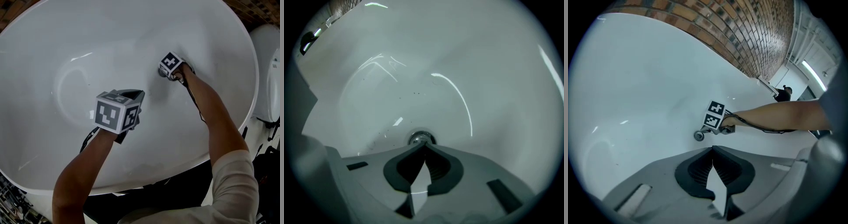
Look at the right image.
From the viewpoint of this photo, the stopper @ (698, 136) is thirty-six centimetres away.
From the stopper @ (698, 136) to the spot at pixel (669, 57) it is forty-one centimetres.
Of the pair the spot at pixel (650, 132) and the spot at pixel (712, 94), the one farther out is the spot at pixel (712, 94).
